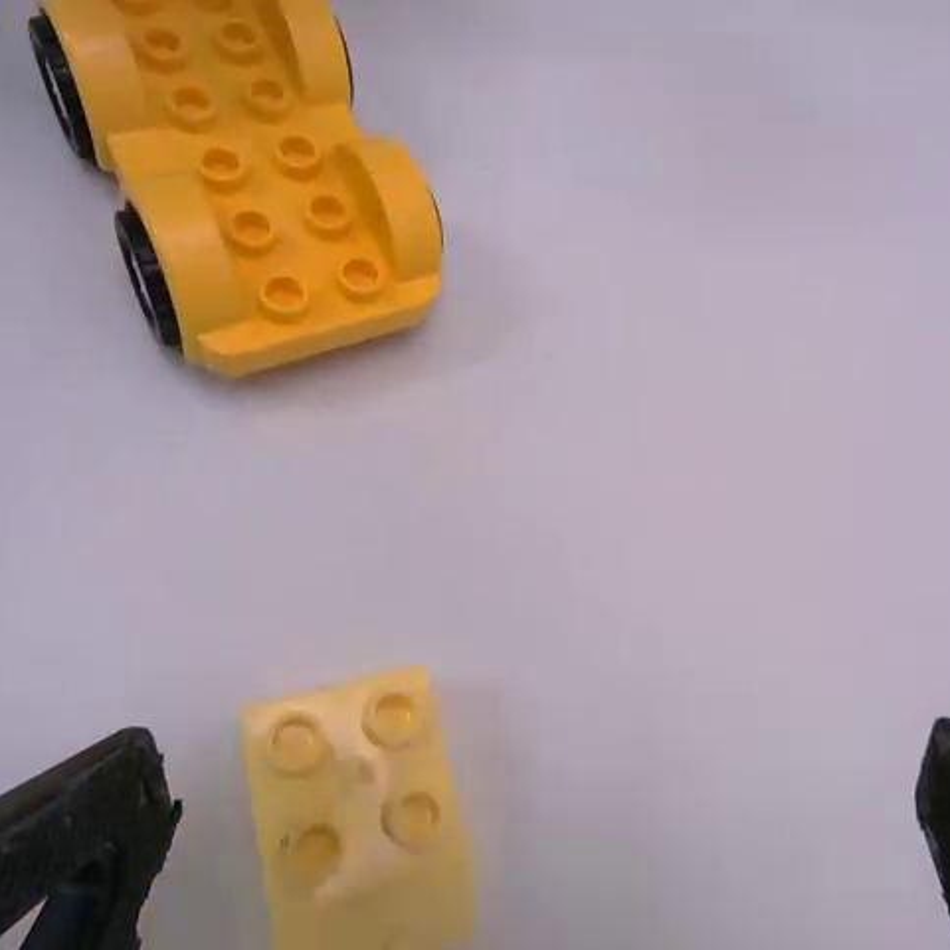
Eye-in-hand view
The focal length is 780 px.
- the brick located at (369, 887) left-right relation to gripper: left
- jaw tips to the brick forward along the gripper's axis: 11 millimetres
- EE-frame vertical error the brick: down: 38 millimetres
